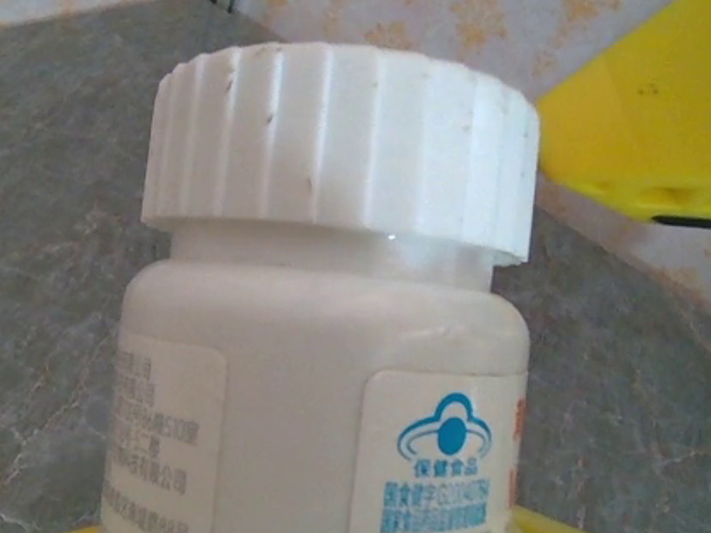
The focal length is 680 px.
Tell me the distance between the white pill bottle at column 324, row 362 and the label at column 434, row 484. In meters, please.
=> Roughly 0.014 m
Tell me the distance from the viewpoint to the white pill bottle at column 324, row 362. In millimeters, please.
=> Roughly 53 mm
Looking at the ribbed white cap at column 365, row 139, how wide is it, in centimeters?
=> Roughly 1.5 cm
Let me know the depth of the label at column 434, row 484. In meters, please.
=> Roughly 0.055 m
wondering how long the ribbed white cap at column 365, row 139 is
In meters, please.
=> Roughly 0.038 m
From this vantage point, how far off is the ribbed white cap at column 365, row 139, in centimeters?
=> Roughly 5.5 cm
